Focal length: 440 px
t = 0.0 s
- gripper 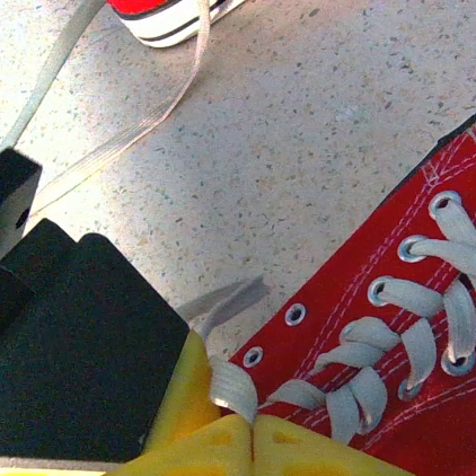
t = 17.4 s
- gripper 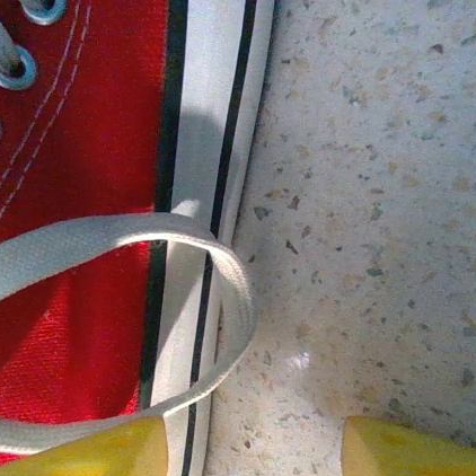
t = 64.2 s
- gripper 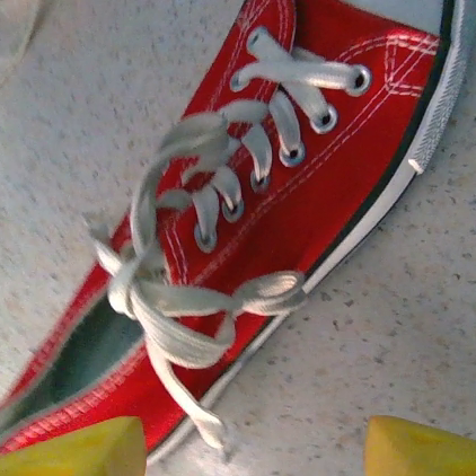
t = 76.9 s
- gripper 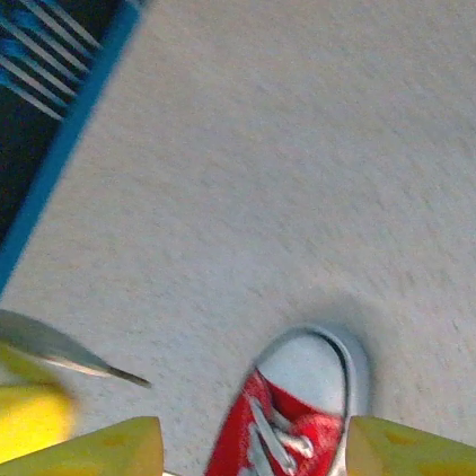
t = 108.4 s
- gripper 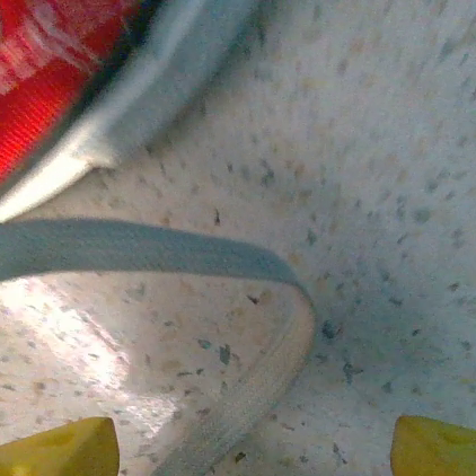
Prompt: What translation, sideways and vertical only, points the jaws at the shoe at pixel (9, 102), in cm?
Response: 3.8 cm to the left / 6.6 cm up

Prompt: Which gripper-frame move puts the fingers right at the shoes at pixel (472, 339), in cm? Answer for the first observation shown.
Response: 5.8 cm to the right / 0.5 cm up / 2.9 cm forward

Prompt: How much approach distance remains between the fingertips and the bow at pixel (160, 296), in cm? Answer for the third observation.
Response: 3.4 cm

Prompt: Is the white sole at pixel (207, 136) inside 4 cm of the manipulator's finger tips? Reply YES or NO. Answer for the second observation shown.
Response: NO

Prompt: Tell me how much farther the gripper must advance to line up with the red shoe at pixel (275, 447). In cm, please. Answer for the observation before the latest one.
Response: 13.4 cm

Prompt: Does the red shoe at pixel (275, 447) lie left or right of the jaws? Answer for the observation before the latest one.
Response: right

